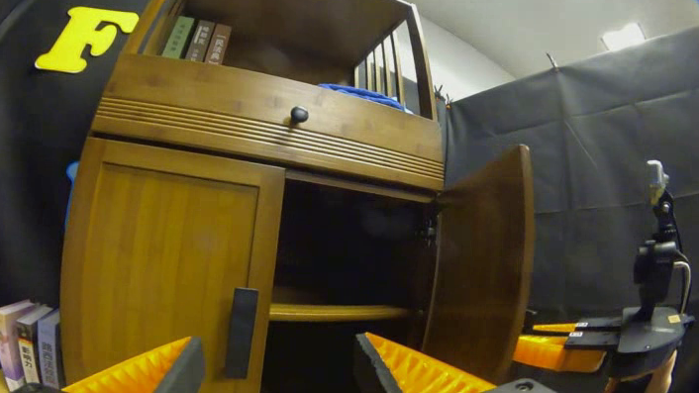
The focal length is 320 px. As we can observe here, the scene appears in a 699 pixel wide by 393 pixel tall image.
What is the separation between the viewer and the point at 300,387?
62.6cm

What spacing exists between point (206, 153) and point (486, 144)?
3.950ft

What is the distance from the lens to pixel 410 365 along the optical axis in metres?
0.118

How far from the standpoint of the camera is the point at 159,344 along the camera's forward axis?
0.306 metres

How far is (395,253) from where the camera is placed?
0.633 meters

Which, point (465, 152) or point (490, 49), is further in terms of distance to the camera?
point (490, 49)

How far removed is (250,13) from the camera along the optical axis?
71.8cm

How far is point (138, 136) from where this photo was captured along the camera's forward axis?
32.8 centimetres

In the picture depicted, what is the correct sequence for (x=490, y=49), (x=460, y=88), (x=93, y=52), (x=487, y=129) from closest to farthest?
(x=93, y=52) < (x=487, y=129) < (x=460, y=88) < (x=490, y=49)

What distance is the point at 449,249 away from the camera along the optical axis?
0.489m

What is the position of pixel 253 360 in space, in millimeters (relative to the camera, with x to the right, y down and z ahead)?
(-115, 255, 361)

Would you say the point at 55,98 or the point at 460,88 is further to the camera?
the point at 460,88

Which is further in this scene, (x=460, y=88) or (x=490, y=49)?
(x=490, y=49)

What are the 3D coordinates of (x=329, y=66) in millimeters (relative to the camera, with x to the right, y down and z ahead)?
(-50, -486, 972)

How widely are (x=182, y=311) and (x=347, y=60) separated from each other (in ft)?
3.100

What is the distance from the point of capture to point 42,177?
20.46 inches

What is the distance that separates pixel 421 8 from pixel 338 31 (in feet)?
5.822

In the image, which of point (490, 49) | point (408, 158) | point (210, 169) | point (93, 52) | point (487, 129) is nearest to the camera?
point (210, 169)

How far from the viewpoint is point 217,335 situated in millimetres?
344

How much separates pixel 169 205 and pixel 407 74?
135.2 centimetres

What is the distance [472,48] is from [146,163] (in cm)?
285.8

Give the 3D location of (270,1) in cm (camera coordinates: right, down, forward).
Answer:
(-17.7, -59.3, 67.8)

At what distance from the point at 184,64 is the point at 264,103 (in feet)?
0.464
